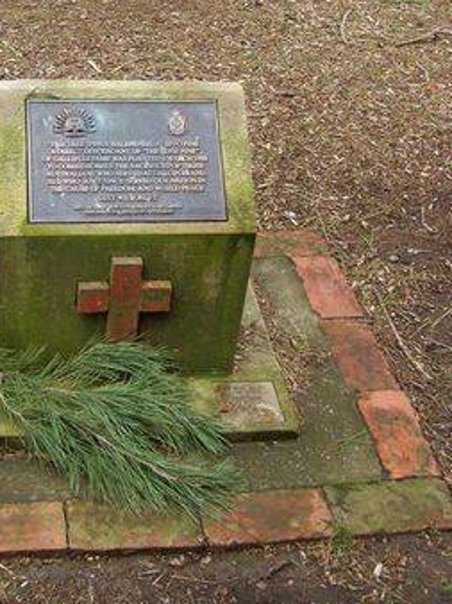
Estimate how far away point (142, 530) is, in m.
2.270
